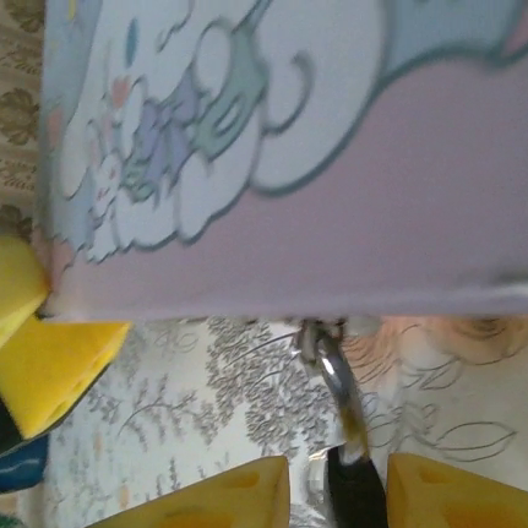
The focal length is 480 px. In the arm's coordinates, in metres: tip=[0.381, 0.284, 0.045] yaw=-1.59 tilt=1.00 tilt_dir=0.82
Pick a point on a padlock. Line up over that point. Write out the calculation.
Padlock: at (359, 521)
Going straight down, the gripper lands at: (441, 454)
Offset right in the picture ≈ -0.015 m
Offset up in the picture ≈ -0.016 m
Picture right, in the arm's axes = (cos(yaw), sin(yaw)) = (cos(-1.59), sin(-1.59)) = (-0.019, -1.000)
Picture up, in the arm's axes = (-sin(yaw), cos(yaw)) = (1.000, -0.019)
Move = offset right × picture right + offset up × picture up = -0.015 × (-0.019, -1.000) + (-0.016) × (1.000, -0.019) = (-0.016, 0.015) m
New position = tip + move = (0.381, 0.284) + (-0.016, 0.015) = (0.365, 0.299) m
Length of the move = √((-0.016)² + 0.015²) = 0.022 m
Lined up already (within 0.02 m)? 0.022 ≥ 0.02, so no
